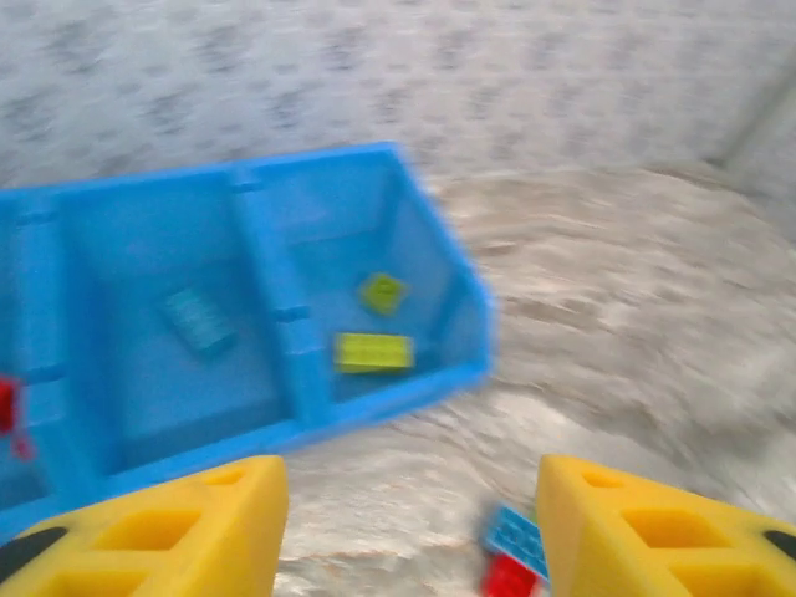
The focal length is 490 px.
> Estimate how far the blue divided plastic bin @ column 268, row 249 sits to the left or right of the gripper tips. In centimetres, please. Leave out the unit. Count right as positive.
-11.0
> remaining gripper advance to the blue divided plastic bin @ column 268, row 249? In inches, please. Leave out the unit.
11.3
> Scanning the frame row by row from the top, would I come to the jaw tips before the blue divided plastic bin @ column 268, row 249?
no
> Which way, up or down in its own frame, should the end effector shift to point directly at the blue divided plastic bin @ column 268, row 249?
down
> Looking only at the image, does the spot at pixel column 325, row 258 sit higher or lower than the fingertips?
higher
